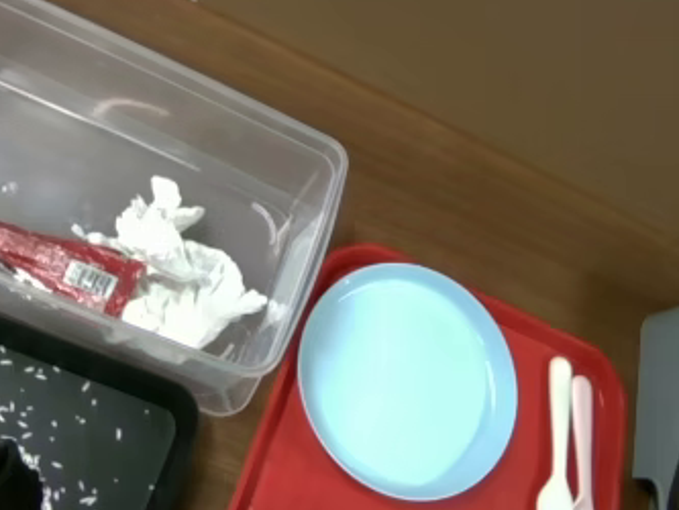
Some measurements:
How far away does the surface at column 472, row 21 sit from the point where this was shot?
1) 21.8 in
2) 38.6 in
1) 21.8 in
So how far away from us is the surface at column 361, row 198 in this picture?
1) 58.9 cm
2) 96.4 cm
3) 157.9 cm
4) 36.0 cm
1) 58.9 cm
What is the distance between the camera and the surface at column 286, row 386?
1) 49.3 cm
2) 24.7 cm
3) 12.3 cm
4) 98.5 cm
1) 49.3 cm
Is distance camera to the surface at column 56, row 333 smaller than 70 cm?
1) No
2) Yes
2) Yes
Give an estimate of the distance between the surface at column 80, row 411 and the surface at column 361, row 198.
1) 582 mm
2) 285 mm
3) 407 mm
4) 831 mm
2) 285 mm
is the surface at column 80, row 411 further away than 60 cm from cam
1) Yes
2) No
2) No
